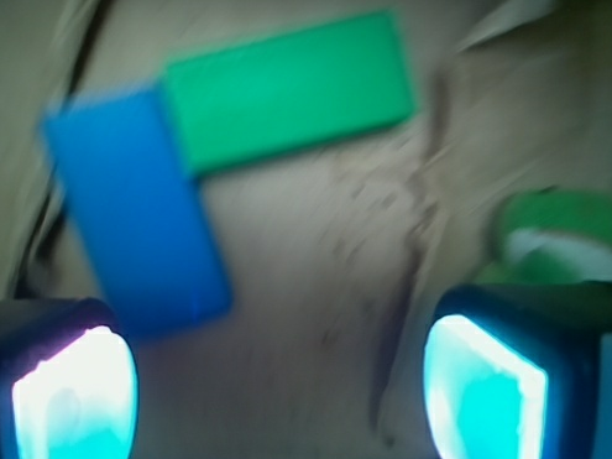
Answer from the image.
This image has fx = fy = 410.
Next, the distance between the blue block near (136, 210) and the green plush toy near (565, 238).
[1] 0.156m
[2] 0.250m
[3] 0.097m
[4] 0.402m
3

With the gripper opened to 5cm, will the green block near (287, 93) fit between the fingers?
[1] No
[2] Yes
2

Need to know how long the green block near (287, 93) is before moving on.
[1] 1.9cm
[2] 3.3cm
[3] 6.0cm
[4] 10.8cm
3

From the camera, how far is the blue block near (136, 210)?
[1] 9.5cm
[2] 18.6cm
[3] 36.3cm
1

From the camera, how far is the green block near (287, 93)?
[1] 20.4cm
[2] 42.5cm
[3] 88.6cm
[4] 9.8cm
4

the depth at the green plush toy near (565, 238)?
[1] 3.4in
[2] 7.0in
1

